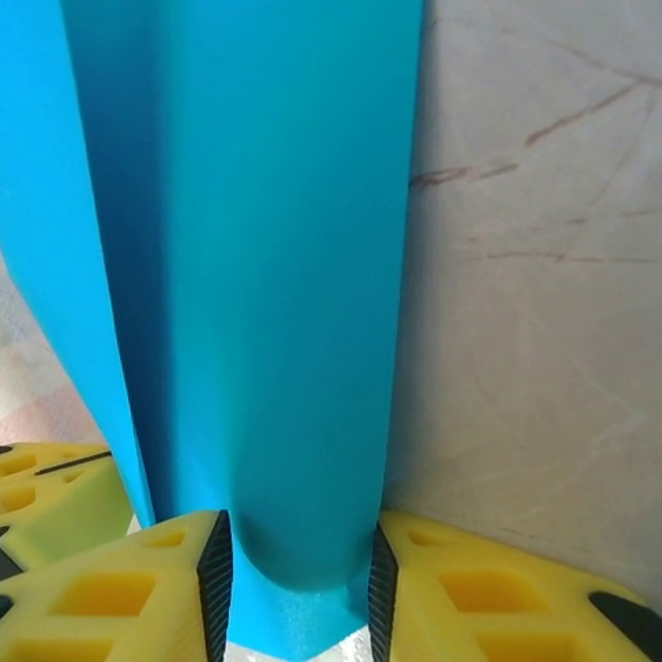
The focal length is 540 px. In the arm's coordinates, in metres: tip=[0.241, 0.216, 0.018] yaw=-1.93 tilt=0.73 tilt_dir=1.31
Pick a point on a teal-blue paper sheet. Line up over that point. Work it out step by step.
Teal-blue paper sheet: pixel (193, 162)
Spot straight below the gripper: (296, 537)
Gap right in the picture ≈ -0.017 m
Gap up in the picture ≈ 0.061 m
Picture right, in the arm's axes = (cos(yaw), sin(yaw)) = (cos(-1.93), sin(-1.93)) = (-0.352, -0.936)
Picture up, in the arm's axes = (-sin(yaw), cos(yaw)) = (0.936, -0.352)
Move = gap right × picture right + gap up × picture up = -0.017 × (-0.352, -0.936) + 0.061 × (0.936, -0.352) = (0.063, -0.006) m
Target = tip + move = (0.241, 0.216) + (0.063, -0.006) = (0.304, 0.210) m
Length of the move = √(0.063² + (-0.006)²) = 0.063 m
Lined up before the move (within 0.02 m)? 0.063 ≥ 0.02, so no
